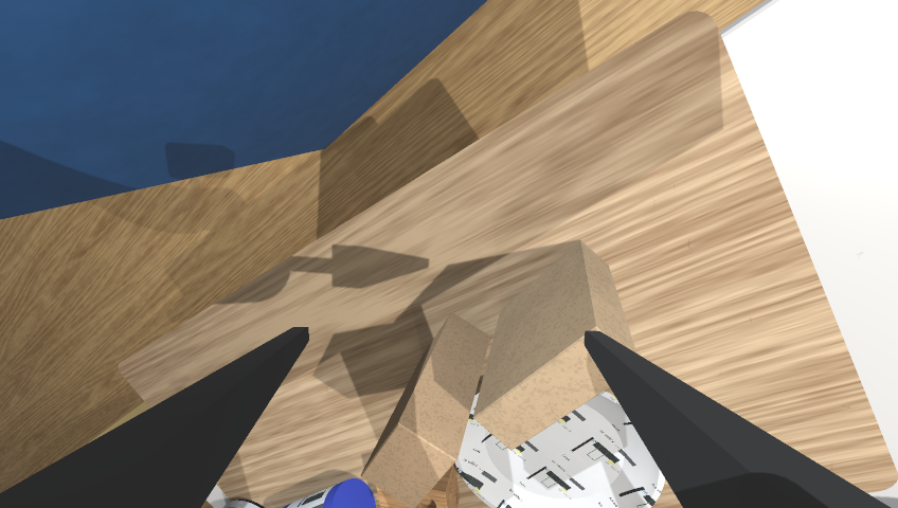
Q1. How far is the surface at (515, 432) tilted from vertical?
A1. 90 deg

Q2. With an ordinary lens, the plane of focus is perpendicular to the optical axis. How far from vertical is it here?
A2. 64 deg

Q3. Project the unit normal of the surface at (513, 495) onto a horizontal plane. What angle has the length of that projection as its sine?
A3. 27 deg

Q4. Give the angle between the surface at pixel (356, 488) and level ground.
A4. 90 deg

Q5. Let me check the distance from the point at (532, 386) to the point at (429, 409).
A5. 70 millimetres

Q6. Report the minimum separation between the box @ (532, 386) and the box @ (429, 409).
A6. 23 millimetres

